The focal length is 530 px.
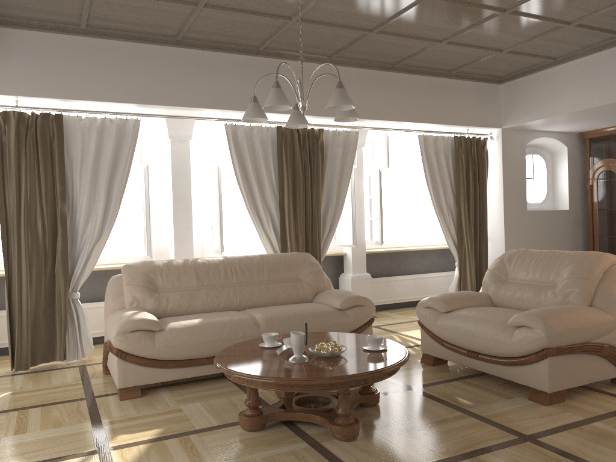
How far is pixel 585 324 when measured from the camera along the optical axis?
11.1 ft

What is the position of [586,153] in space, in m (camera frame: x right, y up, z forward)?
(3.82, 1.06, 7.32)

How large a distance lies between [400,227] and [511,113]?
201 cm

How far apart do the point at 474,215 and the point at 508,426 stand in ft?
13.6

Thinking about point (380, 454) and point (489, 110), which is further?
point (489, 110)

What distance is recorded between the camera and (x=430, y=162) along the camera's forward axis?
655 centimetres

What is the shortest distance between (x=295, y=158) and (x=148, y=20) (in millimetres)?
1947

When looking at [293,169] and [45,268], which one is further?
[293,169]

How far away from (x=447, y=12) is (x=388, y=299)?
3698 millimetres

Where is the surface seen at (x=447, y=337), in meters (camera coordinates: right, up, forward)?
(1.05, -0.80, 4.02)

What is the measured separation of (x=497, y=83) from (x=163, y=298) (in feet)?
16.2

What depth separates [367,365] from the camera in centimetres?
287

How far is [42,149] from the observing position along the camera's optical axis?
15.0 ft

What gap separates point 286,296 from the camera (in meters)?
4.71

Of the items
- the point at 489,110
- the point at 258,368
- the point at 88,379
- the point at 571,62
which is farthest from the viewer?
the point at 489,110

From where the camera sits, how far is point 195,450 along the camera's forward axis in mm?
2779

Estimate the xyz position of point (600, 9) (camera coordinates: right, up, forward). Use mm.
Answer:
(2478, 1877, 4518)

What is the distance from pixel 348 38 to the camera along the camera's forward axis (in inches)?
198

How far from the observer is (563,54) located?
18.8 ft

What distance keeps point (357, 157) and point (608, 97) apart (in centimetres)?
272

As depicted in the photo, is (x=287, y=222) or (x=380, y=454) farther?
(x=287, y=222)

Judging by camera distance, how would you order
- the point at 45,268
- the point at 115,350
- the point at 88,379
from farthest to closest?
the point at 45,268 → the point at 88,379 → the point at 115,350

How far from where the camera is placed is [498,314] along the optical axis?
3.78 metres
